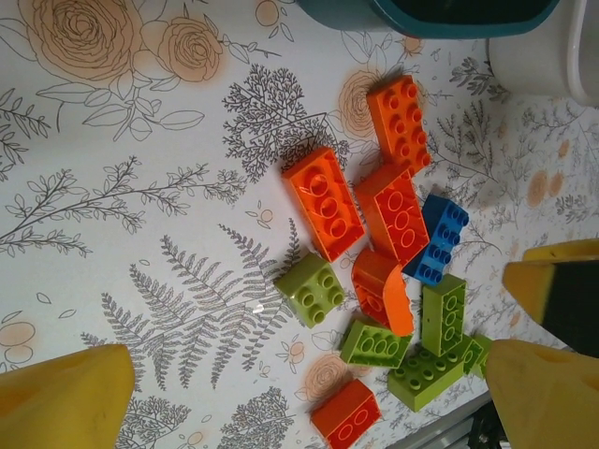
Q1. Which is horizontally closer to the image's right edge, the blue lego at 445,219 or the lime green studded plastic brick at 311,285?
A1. The blue lego.

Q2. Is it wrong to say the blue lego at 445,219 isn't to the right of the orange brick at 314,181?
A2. Yes.

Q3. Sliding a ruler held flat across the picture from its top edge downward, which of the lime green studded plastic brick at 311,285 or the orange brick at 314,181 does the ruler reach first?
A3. The orange brick.

